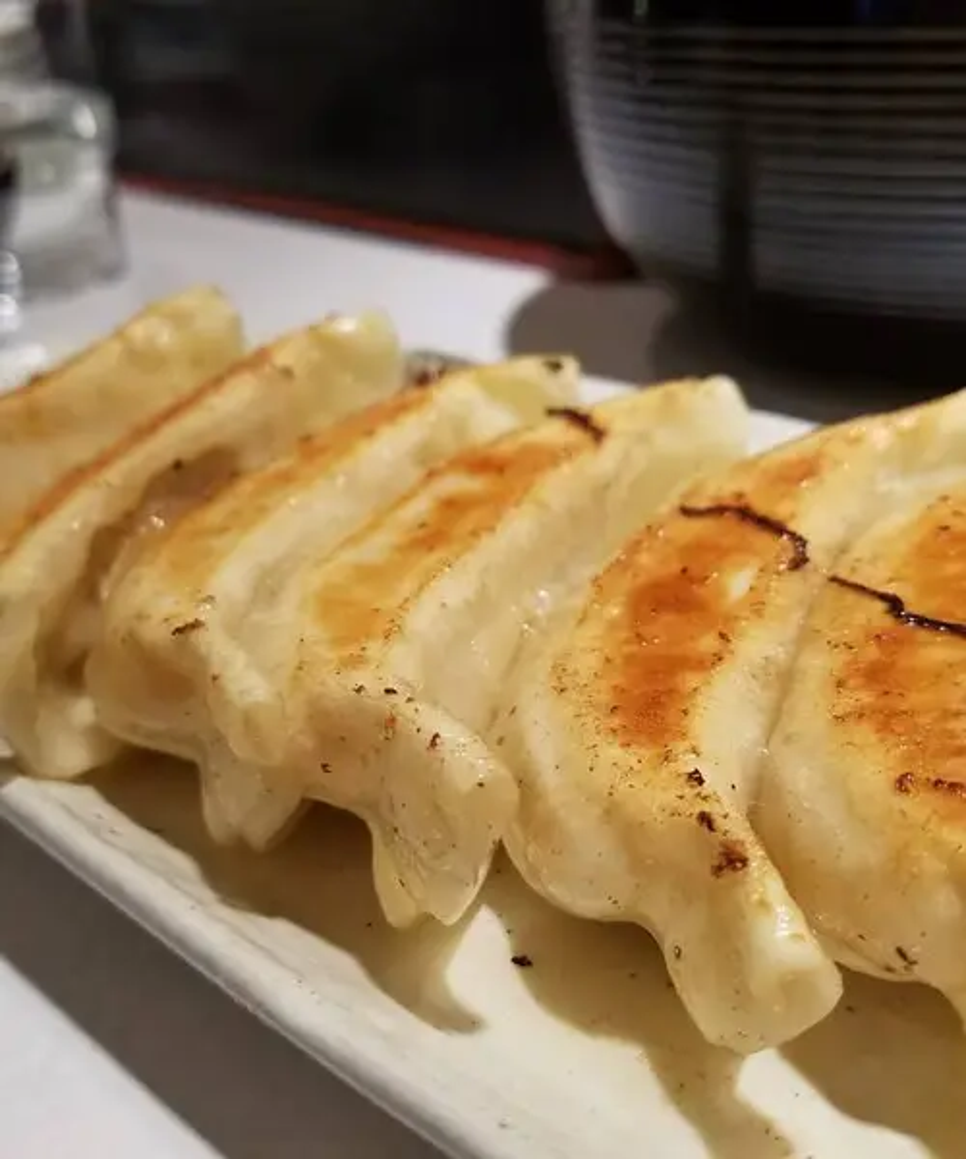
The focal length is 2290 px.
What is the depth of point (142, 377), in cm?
37.0
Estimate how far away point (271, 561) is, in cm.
29.9
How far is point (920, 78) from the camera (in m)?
0.36
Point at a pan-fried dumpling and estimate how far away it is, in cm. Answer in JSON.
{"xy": [692, 729], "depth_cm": 25.1}
